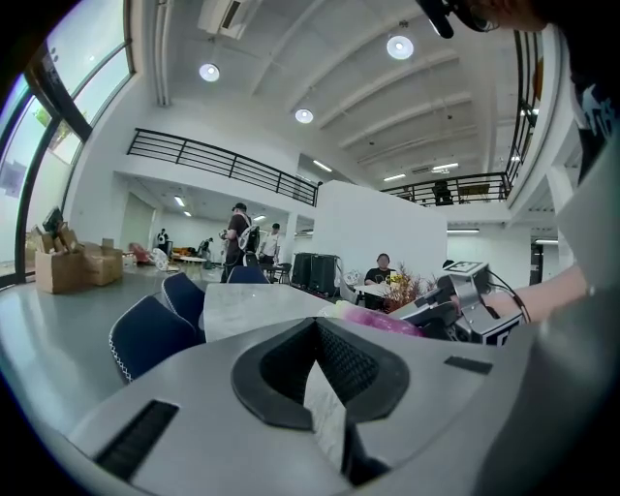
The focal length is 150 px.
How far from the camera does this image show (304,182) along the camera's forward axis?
16.374ft

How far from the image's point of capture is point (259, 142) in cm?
392.5

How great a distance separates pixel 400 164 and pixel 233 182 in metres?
7.483

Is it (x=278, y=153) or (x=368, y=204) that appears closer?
(x=368, y=204)

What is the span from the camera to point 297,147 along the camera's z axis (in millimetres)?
4788

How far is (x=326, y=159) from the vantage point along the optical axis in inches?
218.91

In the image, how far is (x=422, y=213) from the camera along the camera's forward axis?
2.455m

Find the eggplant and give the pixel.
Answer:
(379, 320)

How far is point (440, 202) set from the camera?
3.521 m

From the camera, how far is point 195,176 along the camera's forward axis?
2857 millimetres

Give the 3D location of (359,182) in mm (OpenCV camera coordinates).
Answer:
(2409, -3269, 6886)

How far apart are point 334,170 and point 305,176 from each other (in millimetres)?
1576

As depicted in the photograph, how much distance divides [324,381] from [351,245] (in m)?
3.607

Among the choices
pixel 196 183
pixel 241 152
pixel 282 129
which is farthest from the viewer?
pixel 282 129

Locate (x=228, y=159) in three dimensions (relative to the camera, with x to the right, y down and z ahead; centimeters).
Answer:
(-231.1, -241.0, 334.5)

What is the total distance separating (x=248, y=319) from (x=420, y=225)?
316.2 centimetres

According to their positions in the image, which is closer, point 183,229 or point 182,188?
point 182,188

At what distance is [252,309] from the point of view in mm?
607
